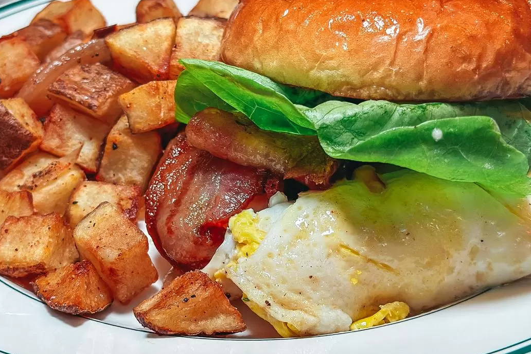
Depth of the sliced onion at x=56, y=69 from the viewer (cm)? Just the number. 51.5
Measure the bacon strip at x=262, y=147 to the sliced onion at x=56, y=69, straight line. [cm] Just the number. 11.4
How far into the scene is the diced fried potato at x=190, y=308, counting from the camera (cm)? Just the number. 40.2
